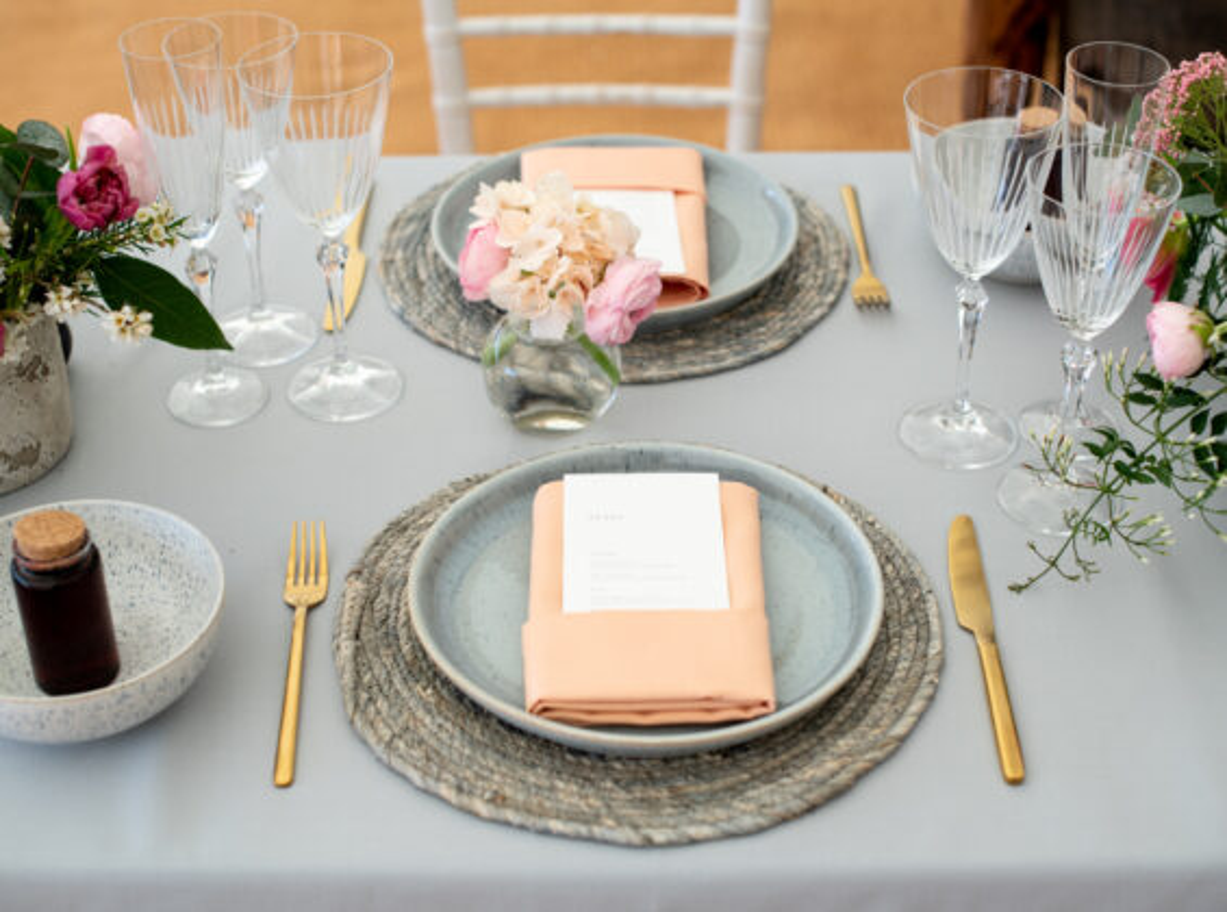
From the lens, the woven rattan placemat seen at 602,782 is about 1.14 meters away.
The camera depth at the point at 311,561 is 1.28 meters.
A string stretched from the grey ceramic dinner plate seen at 793,578 to the point at 342,511 would measure 0.28 meters.
The water goblet seen at 973,224 is at a depth of 1.31 meters.
Looking at the point at 995,365 and the gold knife seen at 984,639, the camera sits closer to the gold knife seen at 984,639.
